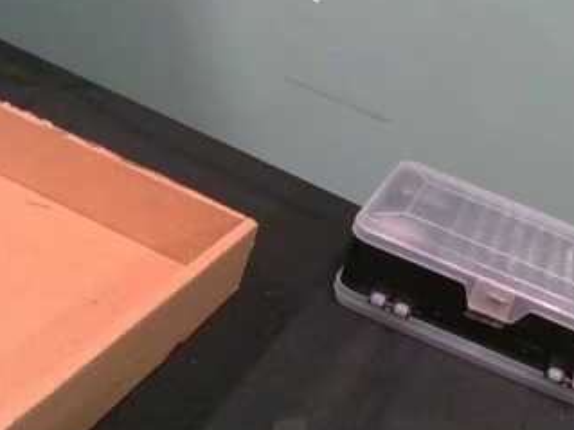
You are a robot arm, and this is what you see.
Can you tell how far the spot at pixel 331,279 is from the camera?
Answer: 15.1 inches
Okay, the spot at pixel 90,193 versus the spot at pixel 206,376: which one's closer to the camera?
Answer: the spot at pixel 206,376
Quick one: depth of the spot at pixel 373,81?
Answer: 28.1 inches
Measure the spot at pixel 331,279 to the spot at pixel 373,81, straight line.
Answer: 14.8 inches
